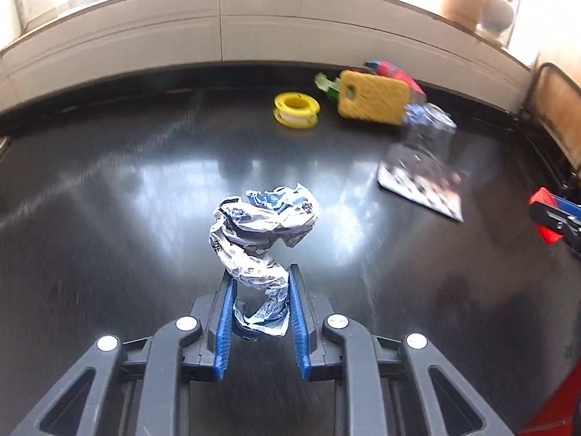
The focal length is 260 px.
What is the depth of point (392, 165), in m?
0.26
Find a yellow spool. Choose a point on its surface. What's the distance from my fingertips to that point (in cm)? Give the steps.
Where the fingertips would meet: at (257, 276), depth ≈ 13.1 cm
Yellow spool: at (296, 110), depth ≈ 30.5 cm
Ahead = object depth - fingertip depth = 30.5 - 13.1 = 17.4 cm
Right of the fingertips ≈ 4.8 cm
Down from the fingertips ≈ -15.6 cm
Straight-line distance = √(ahead² + right² + down²) = √(17.4² + 4.8² + (-15.6)²) = 23.9 cm
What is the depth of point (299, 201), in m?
0.12
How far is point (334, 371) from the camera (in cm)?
6.4
